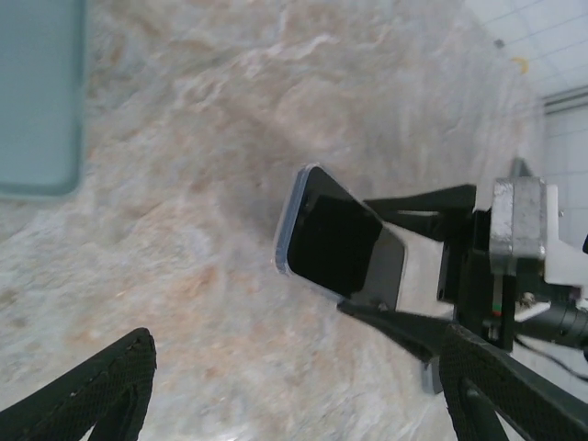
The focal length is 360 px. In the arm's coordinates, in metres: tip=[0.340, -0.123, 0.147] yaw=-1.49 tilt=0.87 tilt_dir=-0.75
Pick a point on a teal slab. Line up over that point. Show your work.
Teal slab: at (37, 92)
Spot straight below the gripper: (132, 293)
Offset right in the image ≈ -0.048 m
Offset up in the image ≈ 0.105 m
Image right, in the arm's axes = (cos(yaw), sin(yaw)) = (cos(-1.49), sin(-1.49)) = (0.081, -0.997)
Image up, in the arm's axes = (-sin(yaw), cos(yaw)) = (0.997, 0.081)
Move = offset right × image right + offset up × image up = -0.048 × (0.081, -0.997) + 0.105 × (0.997, 0.081) = (0.101, 0.056) m
Target = tip + move = (0.340, -0.123) + (0.101, 0.056) = (0.441, -0.067) m
Length of the move = √(0.101² + 0.056²) = 0.115 m
Already lined up (within 0.02 m)? 0.115 ≥ 0.02, so no
